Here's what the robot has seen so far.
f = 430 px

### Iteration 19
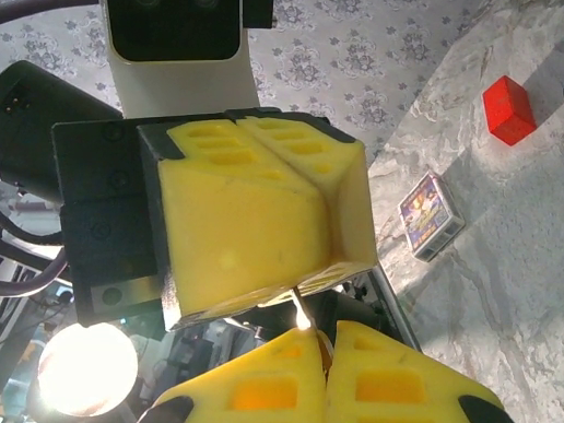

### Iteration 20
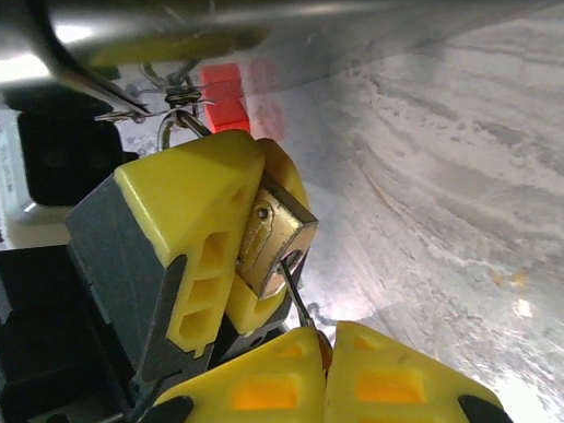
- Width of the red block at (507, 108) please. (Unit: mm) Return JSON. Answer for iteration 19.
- {"answer_mm": 42}
